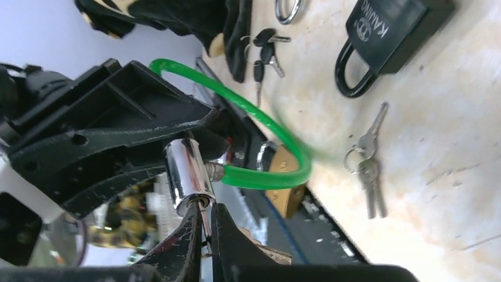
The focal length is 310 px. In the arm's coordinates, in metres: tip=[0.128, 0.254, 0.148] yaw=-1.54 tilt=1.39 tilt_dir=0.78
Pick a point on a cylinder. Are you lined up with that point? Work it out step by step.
Cylinder: pixel (191, 189)
Spot straight below the gripper: (428, 195)
Gap right in the image ≈ 0.002 m
Gap up in the image ≈ 0.010 m
Image right, in the arm's axes = (cos(yaw), sin(yaw)) = (cos(-1.54), sin(-1.54)) = (0.031, -1.000)
Image up, in the arm's axes = (-sin(yaw), cos(yaw)) = (1.000, 0.031)
Move = gap right × image right + gap up × image up = 0.002 × (0.031, -1.000) + 0.010 × (1.000, 0.031) = (0.010, -0.002) m
Target = tip + move = (0.128, 0.254) + (0.010, -0.002) = (0.138, 0.252) m
Distance to move = √(0.010² + (-0.002)²) = 0.010 m
Lined up (within 0.02 m)? 0.010 < 0.02, so yes
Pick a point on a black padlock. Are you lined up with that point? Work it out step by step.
Black padlock: pixel (394, 19)
Spot straight below the gripper: (428, 195)
Gap right in the image ≈ -0.001 m
Gap up in the image ≈ 0.102 m
Image right, in the arm's axes = (cos(yaw), sin(yaw)) = (cos(-1.54), sin(-1.54)) = (0.031, -1.000)
Image up, in the arm's axes = (-sin(yaw), cos(yaw)) = (1.000, 0.031)
Move = gap right × image right + gap up × image up = -0.001 × (0.031, -1.000) + 0.102 × (1.000, 0.031) = (0.102, 0.004) m
Target = tip + move = (0.128, 0.254) + (0.102, 0.004) = (0.230, 0.258) m
Distance to move = √(0.102² + 0.004²) = 0.102 m
Lined up (within 0.02 m)? 0.102 ≥ 0.02, so no
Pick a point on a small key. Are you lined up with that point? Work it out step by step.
Small key: pixel (268, 49)
Spot straight below the gripper: (428, 195)
Gap right in the image ≈ -0.207 m
Gap up in the image ≈ 0.146 m
Image right, in the arm's axes = (cos(yaw), sin(yaw)) = (cos(-1.54), sin(-1.54)) = (0.031, -1.000)
Image up, in the arm's axes = (-sin(yaw), cos(yaw)) = (1.000, 0.031)
Move = gap right × image right + gap up × image up = -0.207 × (0.031, -1.000) + 0.146 × (1.000, 0.031) = (0.140, 0.212) m
Target = tip + move = (0.128, 0.254) + (0.140, 0.212) = (0.268, 0.466) m
Distance to move = √(0.140² + 0.212²) = 0.254 m
Lined up (within 0.02 m)? 0.254 ≥ 0.02, so no
